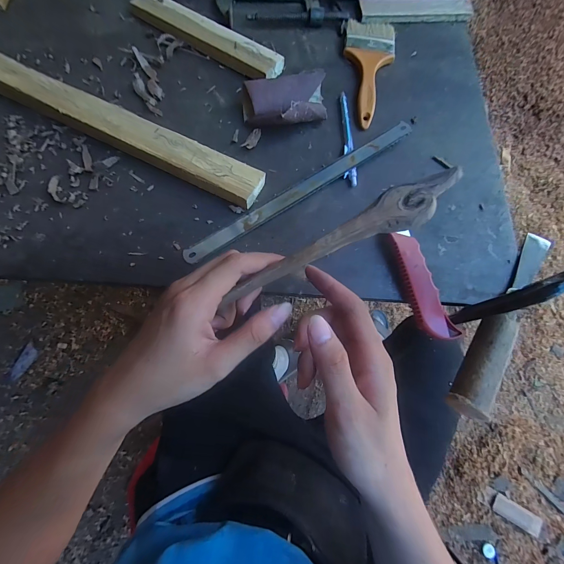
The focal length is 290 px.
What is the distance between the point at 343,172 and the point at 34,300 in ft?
3.901

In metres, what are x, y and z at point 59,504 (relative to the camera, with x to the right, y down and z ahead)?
(-0.183, 0.183, 0.238)

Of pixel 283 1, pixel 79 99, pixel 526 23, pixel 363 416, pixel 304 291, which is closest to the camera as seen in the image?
pixel 363 416

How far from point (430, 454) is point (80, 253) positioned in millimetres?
532

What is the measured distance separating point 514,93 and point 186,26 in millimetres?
1564

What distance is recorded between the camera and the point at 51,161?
0.337 metres

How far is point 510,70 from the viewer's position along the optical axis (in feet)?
4.143

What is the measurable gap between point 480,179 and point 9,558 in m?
0.581

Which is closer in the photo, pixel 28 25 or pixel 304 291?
pixel 304 291

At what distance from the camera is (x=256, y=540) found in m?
0.280

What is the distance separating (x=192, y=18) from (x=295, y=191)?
0.306 m

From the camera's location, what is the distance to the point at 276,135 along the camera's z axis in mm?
361

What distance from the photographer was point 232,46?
1.261 feet

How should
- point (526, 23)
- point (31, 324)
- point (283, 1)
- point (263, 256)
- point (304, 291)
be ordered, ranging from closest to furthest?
point (263, 256), point (304, 291), point (283, 1), point (31, 324), point (526, 23)

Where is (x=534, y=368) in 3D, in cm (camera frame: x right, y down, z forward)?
(86.8, 29.8, 99.8)

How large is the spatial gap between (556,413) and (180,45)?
4.736 ft

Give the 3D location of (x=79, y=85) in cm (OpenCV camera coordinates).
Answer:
(-26.3, -25.5, 37.7)

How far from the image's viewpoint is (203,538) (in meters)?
0.291

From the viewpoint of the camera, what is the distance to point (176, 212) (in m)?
0.320

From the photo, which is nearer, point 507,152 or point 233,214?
point 233,214

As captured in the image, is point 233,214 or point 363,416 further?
point 233,214

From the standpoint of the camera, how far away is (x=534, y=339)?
1.025 m

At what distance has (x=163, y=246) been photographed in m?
0.306
